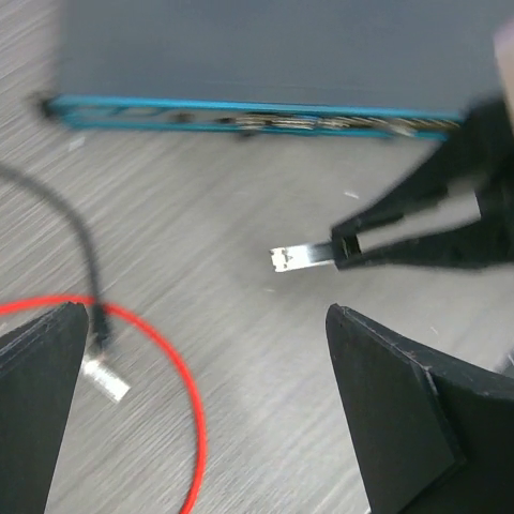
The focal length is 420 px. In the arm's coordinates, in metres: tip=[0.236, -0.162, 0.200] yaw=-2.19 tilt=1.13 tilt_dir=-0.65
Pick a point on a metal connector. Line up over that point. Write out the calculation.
Metal connector: pixel (303, 256)
Where the gripper would land: (191, 341)
Gap right in the image: about 0.062 m
Gap up in the image: about 0.043 m
Image right, in the arm's axes = (cos(yaw), sin(yaw)) = (cos(-2.19), sin(-2.19)) = (-0.580, -0.814)
Image up, in the arm's axes = (-sin(yaw), cos(yaw)) = (0.814, -0.580)
Move = gap right * image right + gap up * image up = 0.062 * (-0.580, -0.814) + 0.043 * (0.814, -0.580) = (-0.001, -0.075) m
New position = tip + move = (0.236, -0.162) + (-0.001, -0.075) = (0.235, -0.237) m
Distance to move = sqrt((-0.001)^2 + (-0.075)^2) = 0.075 m
Already lined up (within 0.02 m)? 0.075 >= 0.02, so no
